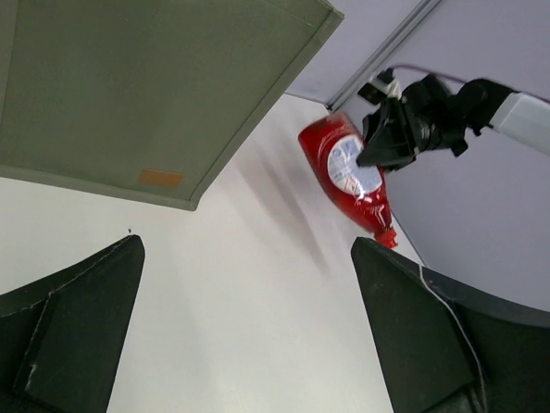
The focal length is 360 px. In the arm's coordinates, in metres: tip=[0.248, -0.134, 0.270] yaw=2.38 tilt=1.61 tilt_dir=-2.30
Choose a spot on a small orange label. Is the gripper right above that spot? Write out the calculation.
Small orange label: pixel (149, 177)
Going straight down, the gripper lands at: (91, 396)
Offset right in the image ≈ -0.014 m, ignoring height (the point only appears right of the landing spot because of the viewpoint)
Offset up in the image ≈ 0.233 m
Image right, in the arm's axes = (cos(yaw), sin(yaw)) = (cos(2.38), sin(2.38)) = (-0.724, 0.690)
Image up, in the arm's axes = (-sin(yaw), cos(yaw)) = (-0.690, -0.724)
Move = offset right * image right + offset up * image up = -0.014 * (-0.724, 0.690) + 0.233 * (-0.690, -0.724) = (-0.151, -0.178) m
New position = tip + move = (0.248, -0.134) + (-0.151, -0.178) = (0.097, -0.312) m
Distance to move = sqrt((-0.151)^2 + (-0.178)^2) = 0.233 m
Lined up (within 0.02 m)? 0.233 >= 0.02, so no
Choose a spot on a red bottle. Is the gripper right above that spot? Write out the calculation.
Red bottle: pixel (332, 144)
Going straight down, the gripper lands at: (91, 396)
Offset right in the image ≈ 0.192 m
Offset up in the image ≈ 0.316 m
Image right, in the arm's axes = (cos(yaw), sin(yaw)) = (cos(2.38), sin(2.38)) = (-0.724, 0.690)
Image up, in the arm's axes = (-sin(yaw), cos(yaw)) = (-0.690, -0.724)
Move = offset right * image right + offset up * image up = 0.192 * (-0.724, 0.690) + 0.316 * (-0.690, -0.724) = (-0.357, -0.096) m
New position = tip + move = (0.248, -0.134) + (-0.357, -0.096) = (-0.109, -0.230) m
Distance to move = sqrt((-0.357)^2 + (-0.096)^2) = 0.370 m
Lined up (within 0.02 m)? 0.370 >= 0.02, so no
